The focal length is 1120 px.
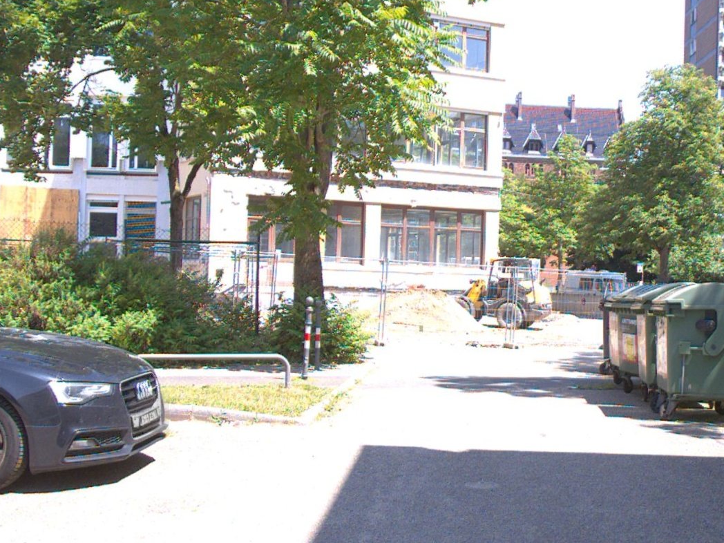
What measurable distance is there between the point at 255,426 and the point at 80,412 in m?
3.33

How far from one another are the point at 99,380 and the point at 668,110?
5298 cm

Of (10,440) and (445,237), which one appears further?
(445,237)

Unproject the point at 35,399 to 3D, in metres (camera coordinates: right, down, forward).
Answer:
(-2.06, 0.77, 7.30)

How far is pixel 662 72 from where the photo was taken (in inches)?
2249

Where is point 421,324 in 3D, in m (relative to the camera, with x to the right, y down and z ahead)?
(2.01, 1.69, 37.45)

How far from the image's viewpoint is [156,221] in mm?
50878

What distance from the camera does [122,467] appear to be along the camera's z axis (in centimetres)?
841

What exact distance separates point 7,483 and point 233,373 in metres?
9.32

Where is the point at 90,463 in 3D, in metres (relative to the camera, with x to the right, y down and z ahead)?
(-1.74, 1.18, 7.40)

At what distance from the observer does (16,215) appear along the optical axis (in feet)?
168

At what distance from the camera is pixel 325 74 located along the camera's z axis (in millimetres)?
16251

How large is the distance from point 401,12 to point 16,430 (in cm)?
972

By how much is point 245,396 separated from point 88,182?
40.3 metres

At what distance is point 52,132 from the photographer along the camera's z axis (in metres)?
29.5

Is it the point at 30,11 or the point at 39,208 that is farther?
the point at 39,208

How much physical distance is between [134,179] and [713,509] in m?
45.9

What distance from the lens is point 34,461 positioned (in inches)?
293

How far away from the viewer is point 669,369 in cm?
1188

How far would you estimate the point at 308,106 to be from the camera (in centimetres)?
1645

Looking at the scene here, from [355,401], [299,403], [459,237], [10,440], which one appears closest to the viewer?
[10,440]

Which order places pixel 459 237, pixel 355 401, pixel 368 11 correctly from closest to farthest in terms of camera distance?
pixel 355 401
pixel 368 11
pixel 459 237

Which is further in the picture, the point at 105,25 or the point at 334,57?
the point at 105,25
